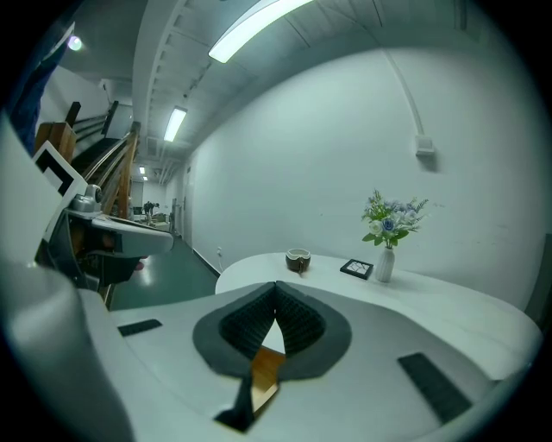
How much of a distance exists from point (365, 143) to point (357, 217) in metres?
0.387

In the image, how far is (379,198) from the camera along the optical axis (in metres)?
0.356

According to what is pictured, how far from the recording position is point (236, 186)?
4.236 feet

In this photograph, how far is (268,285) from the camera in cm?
10.0

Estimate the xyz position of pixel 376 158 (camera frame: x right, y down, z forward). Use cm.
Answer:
(50.1, -28.8, 52.1)

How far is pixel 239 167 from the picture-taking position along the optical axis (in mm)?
1264

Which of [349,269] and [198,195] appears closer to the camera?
[349,269]

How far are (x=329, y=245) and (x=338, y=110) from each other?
2.650 ft

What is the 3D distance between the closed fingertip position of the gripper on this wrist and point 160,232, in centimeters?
16.3

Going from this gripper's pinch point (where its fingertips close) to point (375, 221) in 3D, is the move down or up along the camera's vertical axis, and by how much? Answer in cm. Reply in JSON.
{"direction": "up", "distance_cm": 4.0}

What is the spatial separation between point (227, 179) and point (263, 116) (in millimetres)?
765

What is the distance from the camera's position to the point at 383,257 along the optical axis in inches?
15.38

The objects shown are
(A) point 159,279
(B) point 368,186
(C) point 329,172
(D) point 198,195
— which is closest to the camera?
(B) point 368,186

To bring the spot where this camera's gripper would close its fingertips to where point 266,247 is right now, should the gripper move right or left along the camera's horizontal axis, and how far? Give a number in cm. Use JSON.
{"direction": "left", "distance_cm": 6.4}

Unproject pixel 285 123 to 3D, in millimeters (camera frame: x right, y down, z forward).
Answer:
(83, -707, 876)

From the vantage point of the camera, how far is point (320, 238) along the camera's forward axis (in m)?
0.723

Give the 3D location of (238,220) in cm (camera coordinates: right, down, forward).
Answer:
(-36.0, 3.8, 126.4)

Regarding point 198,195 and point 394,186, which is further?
point 198,195

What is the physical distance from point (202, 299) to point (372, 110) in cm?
95.7

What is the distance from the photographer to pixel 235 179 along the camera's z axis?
4.277 ft

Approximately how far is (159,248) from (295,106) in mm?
1149

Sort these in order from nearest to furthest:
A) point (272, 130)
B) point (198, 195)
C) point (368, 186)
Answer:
point (368, 186) → point (272, 130) → point (198, 195)

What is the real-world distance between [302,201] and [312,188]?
10.2 cm

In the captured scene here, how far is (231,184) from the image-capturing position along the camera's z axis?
4.459ft

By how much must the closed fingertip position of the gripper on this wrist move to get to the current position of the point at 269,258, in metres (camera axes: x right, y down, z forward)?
(-0.019, 0.142, 0.488)

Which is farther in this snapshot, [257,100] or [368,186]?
[257,100]

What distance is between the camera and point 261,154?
104.6cm
